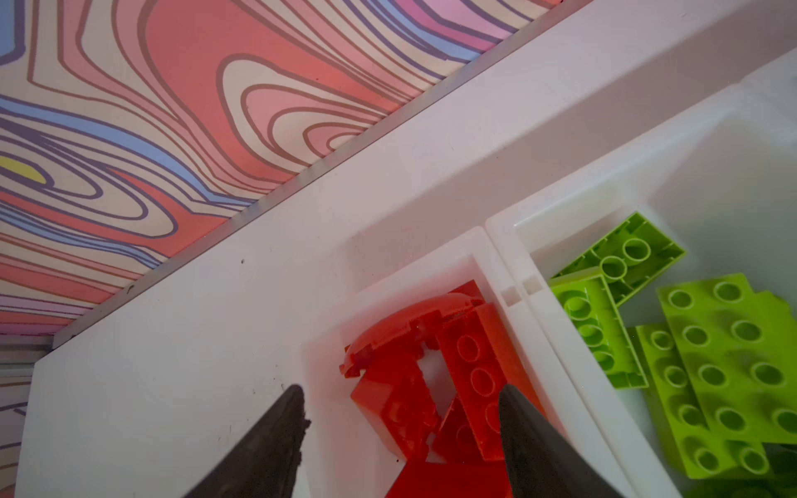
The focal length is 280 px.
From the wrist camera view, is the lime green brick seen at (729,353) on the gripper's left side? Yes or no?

no

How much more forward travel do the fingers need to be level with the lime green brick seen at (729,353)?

~3.2 cm

